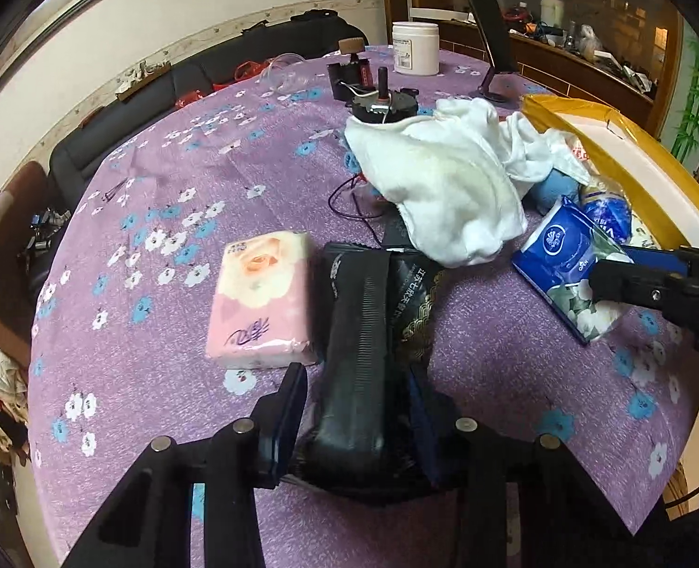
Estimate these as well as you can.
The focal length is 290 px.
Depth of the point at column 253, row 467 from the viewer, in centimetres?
6.1 centimetres

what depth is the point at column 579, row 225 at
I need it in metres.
0.124 metres

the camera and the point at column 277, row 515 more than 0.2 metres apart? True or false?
False

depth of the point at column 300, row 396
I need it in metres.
0.098 metres

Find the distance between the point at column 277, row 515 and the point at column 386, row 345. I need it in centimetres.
9.6 centimetres

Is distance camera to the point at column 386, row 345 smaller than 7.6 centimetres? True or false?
False

